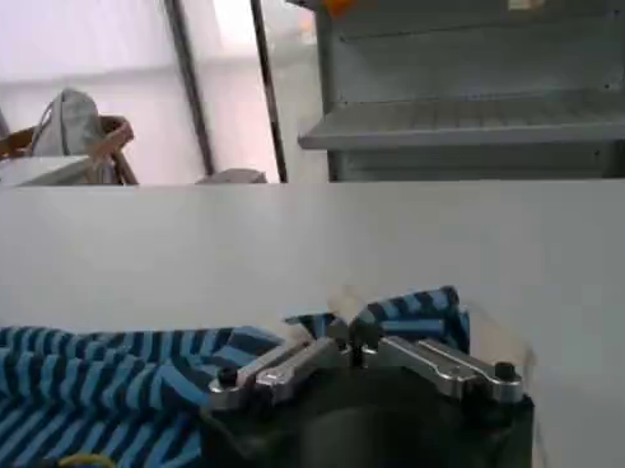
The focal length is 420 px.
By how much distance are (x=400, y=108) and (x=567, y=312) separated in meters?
1.105

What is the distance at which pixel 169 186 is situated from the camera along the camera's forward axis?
2.233ft

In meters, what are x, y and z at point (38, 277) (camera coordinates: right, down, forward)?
(-0.280, 0.045, 0.449)

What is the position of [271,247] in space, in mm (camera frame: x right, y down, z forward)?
(-41, 14, 438)

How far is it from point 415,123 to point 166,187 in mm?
709

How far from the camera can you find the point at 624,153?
1.183 metres

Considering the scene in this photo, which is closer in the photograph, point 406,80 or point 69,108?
point 406,80

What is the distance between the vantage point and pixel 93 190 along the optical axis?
72.2 cm

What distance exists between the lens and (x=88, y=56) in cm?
197.8

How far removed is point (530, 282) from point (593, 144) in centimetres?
116.6

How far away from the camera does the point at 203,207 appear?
57.4cm

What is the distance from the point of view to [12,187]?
81.4 cm

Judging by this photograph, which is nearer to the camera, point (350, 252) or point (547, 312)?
point (547, 312)

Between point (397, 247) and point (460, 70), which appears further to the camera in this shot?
point (460, 70)

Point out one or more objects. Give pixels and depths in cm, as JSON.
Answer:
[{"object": "shirt", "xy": [57, 368], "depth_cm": 27.3}]

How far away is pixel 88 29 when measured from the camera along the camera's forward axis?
1918mm

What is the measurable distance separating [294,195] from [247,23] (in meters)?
1.342

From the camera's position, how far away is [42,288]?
427 millimetres
